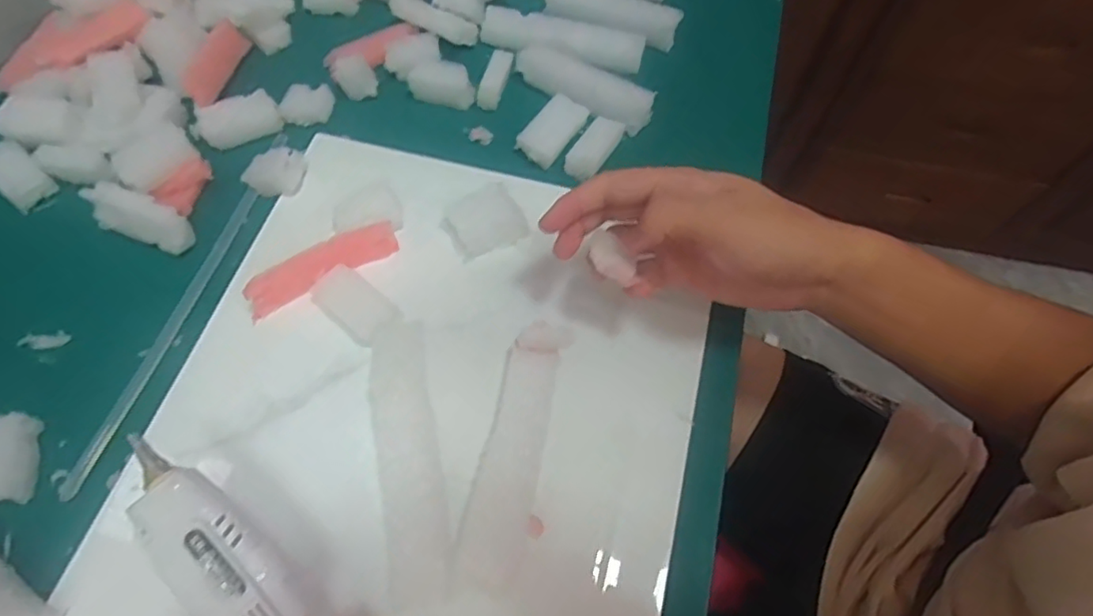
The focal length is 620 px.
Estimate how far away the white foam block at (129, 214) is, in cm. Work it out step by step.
Endpoints: (78, 193), (195, 239)
True span: about 8.2 cm
Span in the image = sqrt((195 - 78)^2 + (239 - 193)^2) = 126 px
Depth = focal length * true span / span in the image = 620 * 8.2 / 126 = 40.3 cm
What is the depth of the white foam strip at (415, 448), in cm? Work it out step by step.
Endpoints: (395, 320), (424, 605)
True span: about 15.7 cm
Span in the image = sqrt((424 - 395)^2 + (605 - 320)^2) = 286 px
Depth = focal length * true span / span in the image = 620 * 15.7 / 286 = 34.0 cm
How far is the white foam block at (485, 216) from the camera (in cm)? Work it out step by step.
Endpoints: (454, 245), (520, 207)
True span: about 5.0 cm
Span in the image = sqrt((520 - 454)^2 + (245 - 207)^2) = 76 px
Depth = focal length * true span / span in the image = 620 * 5.0 / 76 = 40.8 cm
